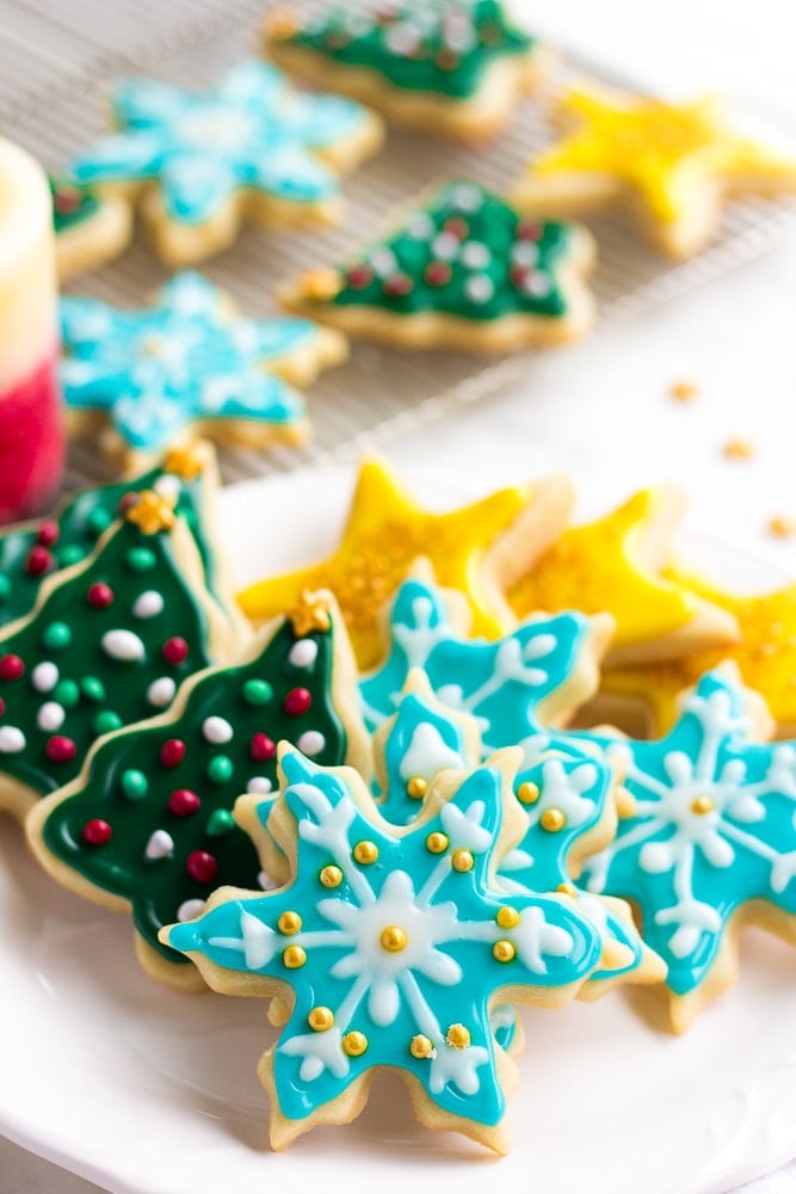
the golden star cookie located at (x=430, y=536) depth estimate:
524 mm
